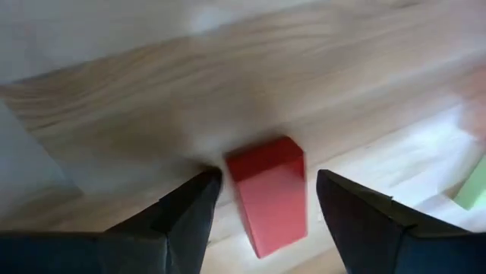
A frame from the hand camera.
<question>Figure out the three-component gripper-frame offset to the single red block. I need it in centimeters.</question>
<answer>Left 0.0 centimetres, down 0.4 centimetres and back 0.4 centimetres.</answer>
